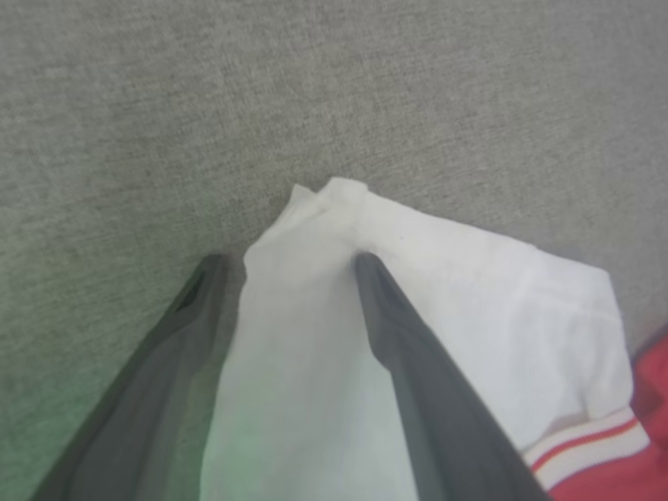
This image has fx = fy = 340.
the spot at (74, 340) distance from lens (inches):
2.8
distance from camera to the spot at (13, 479) (inches):
2.7
the spot at (223, 176) to the spot at (74, 340) dist (inches):
2.0
the spot at (223, 176) depth value (inches):
3.2
range to the spot at (347, 18) (inches):
3.4
depth to the spot at (264, 63) (inches):
3.1
